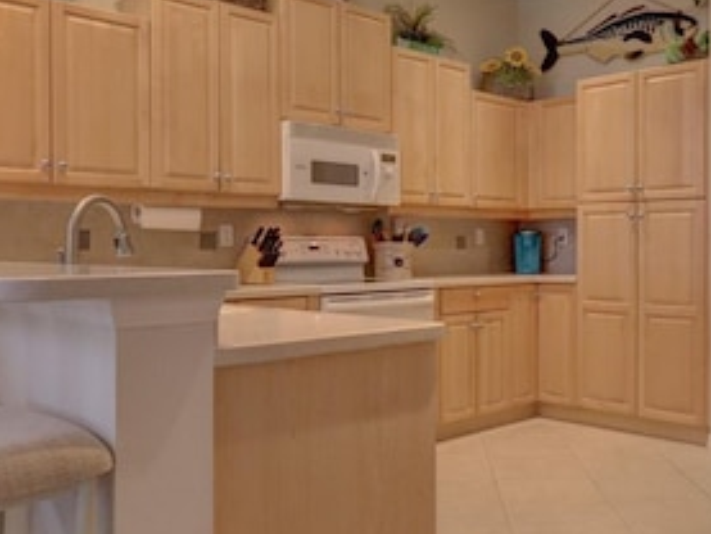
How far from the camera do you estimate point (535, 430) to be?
4.41m

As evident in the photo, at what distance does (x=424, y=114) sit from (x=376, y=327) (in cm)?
292

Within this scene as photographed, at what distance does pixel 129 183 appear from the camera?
3.29 meters

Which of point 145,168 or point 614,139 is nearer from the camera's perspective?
point 145,168

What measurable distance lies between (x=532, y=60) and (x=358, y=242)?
2105 millimetres

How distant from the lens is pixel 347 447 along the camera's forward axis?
163cm

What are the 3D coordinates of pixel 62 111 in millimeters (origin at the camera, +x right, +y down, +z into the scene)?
(-1152, -627, 3119)

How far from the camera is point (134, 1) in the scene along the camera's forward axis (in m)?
3.43

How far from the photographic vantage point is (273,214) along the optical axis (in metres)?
4.12

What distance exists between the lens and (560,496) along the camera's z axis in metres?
3.23

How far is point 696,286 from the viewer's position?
3.89 metres

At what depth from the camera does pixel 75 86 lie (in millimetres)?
3147

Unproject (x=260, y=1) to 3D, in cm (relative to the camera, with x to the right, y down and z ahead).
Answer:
(-45, -131, 370)

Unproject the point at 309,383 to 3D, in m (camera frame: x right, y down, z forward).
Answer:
(-0.09, 0.24, 1.56)

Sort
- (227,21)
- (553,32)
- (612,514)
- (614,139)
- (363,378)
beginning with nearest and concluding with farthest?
1. (363,378)
2. (612,514)
3. (227,21)
4. (614,139)
5. (553,32)

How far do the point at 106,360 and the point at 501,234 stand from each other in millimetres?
4301

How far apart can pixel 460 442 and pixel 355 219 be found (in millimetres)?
1443

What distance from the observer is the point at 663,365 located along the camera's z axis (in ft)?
13.2

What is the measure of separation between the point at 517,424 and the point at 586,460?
84 cm

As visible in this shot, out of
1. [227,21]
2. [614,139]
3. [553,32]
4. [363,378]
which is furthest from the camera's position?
[553,32]

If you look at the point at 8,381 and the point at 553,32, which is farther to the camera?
the point at 553,32

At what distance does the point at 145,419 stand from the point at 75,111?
2178 mm
